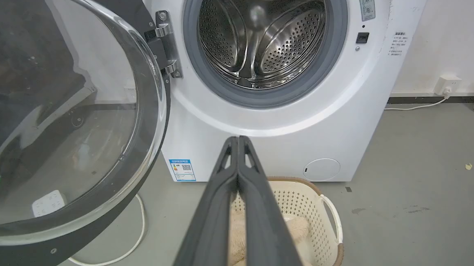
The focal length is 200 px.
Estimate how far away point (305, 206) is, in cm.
54.1
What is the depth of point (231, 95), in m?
0.500
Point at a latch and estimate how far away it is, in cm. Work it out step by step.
Pixel: (161, 41)
Edges: (155, 16), (167, 73)
Size in the image = √((167 - 155)² + (73 - 16)²) = 58 px
Real size ≈ 11.4 cm
Distance from the camera = focal length × real size / size in the image = 200 × 11.4 / 58 = 39.3 cm
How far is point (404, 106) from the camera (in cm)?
103.5
